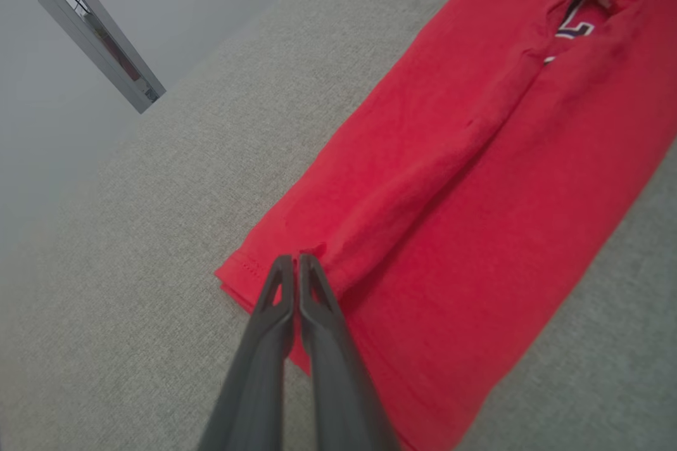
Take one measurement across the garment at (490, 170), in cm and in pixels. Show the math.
Actual span ≈ 14.1 cm
Edge pixels: (383, 79), (592, 257)
Span in pixels = √((592 − 383)² + (257 − 79)²) = 275 px
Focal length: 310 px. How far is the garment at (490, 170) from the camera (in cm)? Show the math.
Depth = focal length × actual span ÷ span in pixels = 310 × 14.1 ÷ 275 = 15.9 cm
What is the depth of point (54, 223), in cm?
27.5
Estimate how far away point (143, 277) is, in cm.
19.1
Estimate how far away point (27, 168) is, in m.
0.497
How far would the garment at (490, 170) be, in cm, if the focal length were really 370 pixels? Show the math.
Depth = focal length × actual span ÷ span in pixels = 370 × 14.1 ÷ 275 = 19.0 cm
